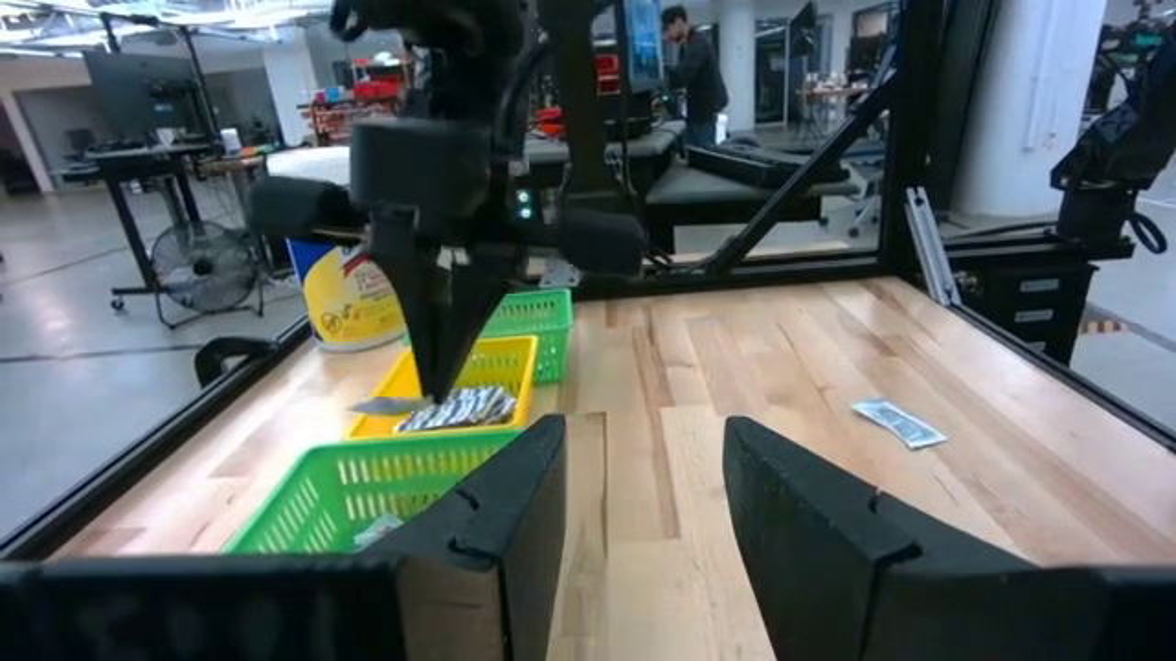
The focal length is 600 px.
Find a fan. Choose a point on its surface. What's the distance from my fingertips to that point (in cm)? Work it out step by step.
Where the fingertips would meet: at (649, 441), depth ≈ 11.0 cm
Fan: at (203, 256), depth ≈ 341.8 cm
Forward = object depth - fingertip depth = 341.8 - 11.0 = 330.8 cm
Right of the fingertips ≈ -227.2 cm
Down from the fingertips ≈ -48.7 cm
Straight-line distance = sqrt(forward^2 + right^2 + down^2) = sqrt(330.8^2 + (-227.2)^2 + (-48.7)^2) = 404.3 cm
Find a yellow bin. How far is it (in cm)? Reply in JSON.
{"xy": [500, 366], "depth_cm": 56.6}
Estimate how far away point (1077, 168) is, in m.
0.78
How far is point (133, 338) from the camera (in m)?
3.18
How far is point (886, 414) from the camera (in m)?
0.49
